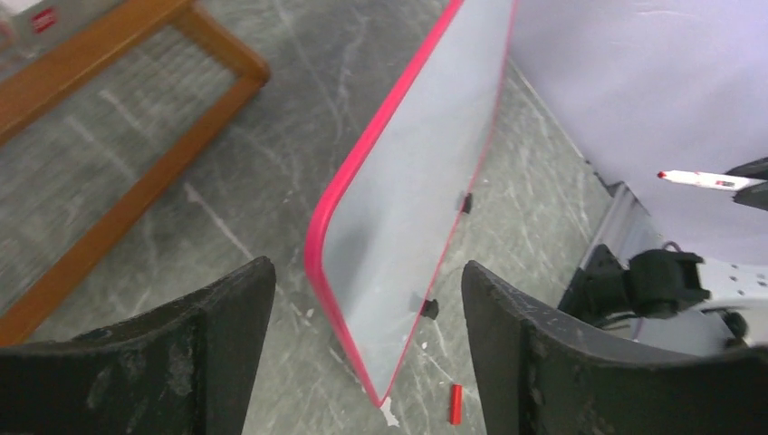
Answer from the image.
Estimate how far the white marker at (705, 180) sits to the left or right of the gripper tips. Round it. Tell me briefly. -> 21 centimeters right.
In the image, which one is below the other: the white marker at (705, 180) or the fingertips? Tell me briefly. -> In the image, the fingertips are below the white marker at (705, 180).
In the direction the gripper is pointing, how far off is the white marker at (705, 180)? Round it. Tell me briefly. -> Around 10 centimeters to go.
